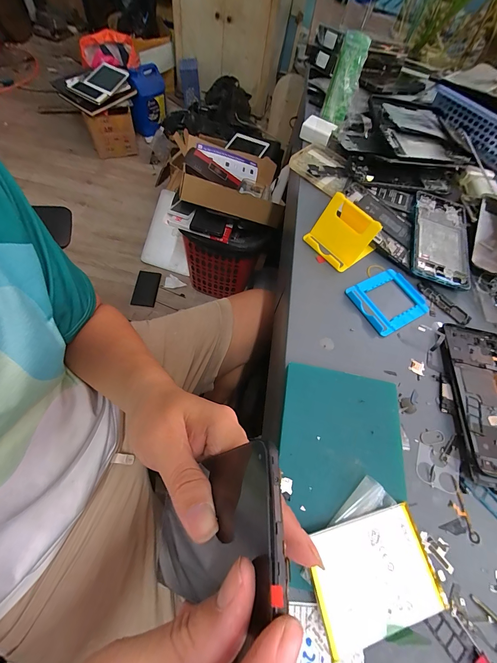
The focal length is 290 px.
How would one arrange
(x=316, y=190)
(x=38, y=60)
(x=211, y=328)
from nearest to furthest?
(x=316, y=190), (x=211, y=328), (x=38, y=60)

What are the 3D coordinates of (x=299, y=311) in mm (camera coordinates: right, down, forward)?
(59, -24, 331)

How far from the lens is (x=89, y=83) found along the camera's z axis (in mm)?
1330

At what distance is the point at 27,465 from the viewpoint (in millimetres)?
284

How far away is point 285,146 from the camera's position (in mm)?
1230

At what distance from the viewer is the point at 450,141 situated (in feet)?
1.47

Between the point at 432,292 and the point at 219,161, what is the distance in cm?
84.5

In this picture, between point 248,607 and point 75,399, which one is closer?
point 248,607

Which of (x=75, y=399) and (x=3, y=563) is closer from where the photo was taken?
(x=3, y=563)

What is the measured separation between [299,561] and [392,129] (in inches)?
22.06

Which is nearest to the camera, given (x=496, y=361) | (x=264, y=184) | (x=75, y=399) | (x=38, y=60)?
(x=496, y=361)

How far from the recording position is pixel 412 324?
1.095ft

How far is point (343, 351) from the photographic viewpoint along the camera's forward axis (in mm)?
307

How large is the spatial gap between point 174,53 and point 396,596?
257.0 cm

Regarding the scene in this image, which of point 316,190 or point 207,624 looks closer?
point 207,624

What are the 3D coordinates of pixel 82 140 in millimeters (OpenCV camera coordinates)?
(-907, -1046, 1564)

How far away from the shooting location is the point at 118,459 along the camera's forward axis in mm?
414

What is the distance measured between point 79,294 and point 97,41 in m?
2.05

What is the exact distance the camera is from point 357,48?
0.40 m

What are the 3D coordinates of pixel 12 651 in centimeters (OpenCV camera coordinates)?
(-27.3, 37.0, 33.1)

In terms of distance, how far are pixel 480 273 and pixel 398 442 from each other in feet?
0.89

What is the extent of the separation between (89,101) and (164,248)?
817 millimetres

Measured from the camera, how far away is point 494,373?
0.31 m
